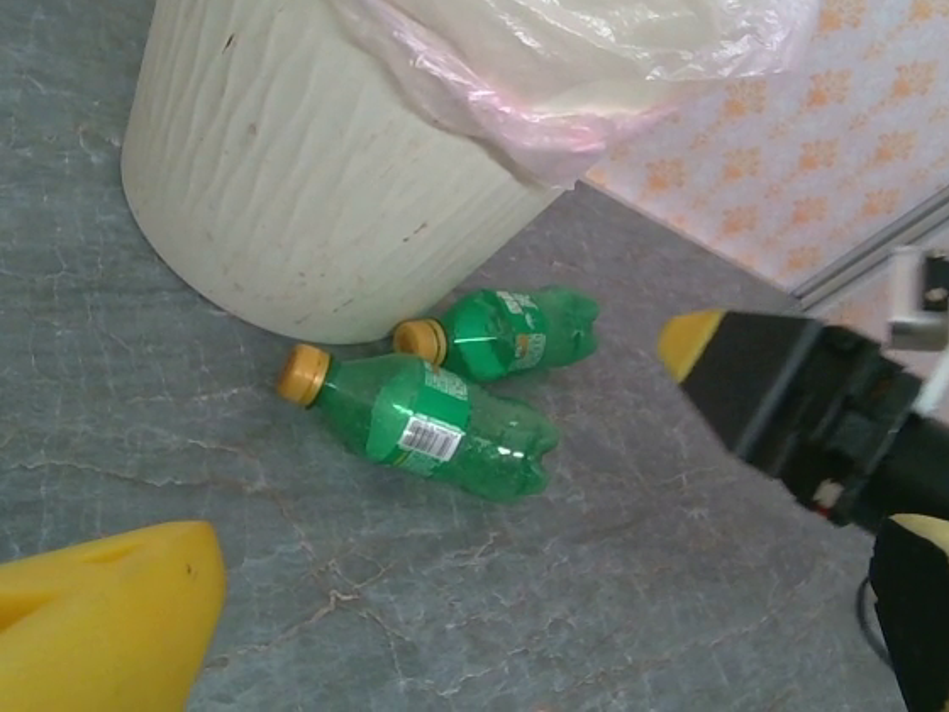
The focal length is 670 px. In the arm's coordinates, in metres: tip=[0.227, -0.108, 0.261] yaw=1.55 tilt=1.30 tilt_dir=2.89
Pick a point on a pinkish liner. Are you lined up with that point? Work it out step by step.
Pinkish liner: at (558, 17)
Spot straight below the gripper: below the image
Gap right in the image ≈ 0.006 m
Gap up in the image ≈ 0.186 m
Image right, in the arm's axes = (cos(yaw), sin(yaw)) = (cos(1.55), sin(1.55)) = (0.021, 1.000)
Image up, in the arm's axes = (-sin(yaw), cos(yaw)) = (-1.000, 0.021)
Move = gap right × image right + gap up × image up = 0.006 × (0.021, 1.000) + 0.186 × (-1.000, 0.021) = (-0.186, 0.010) m
New position = tip + move = (0.227, -0.108) + (-0.186, 0.010) = (0.041, -0.098) m
Length of the move = √((-0.186)² + 0.010²) = 0.186 m
Lined up (within 0.02 m)? 0.186 ≥ 0.02, so no
